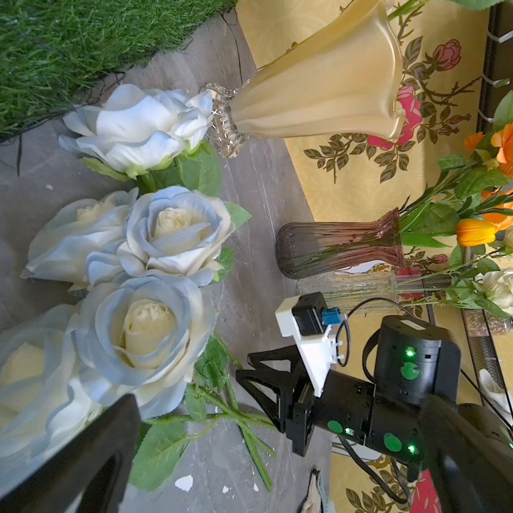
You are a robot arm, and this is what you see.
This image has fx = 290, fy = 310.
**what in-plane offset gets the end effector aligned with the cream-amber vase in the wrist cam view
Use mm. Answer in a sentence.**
Relative to where the gripper currently aims, the cream-amber vase lies 56 mm right and 93 mm up.

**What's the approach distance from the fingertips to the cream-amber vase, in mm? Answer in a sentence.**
The forward offset of the cream-amber vase from the gripper's fingertips along the approach axis is 273 mm.

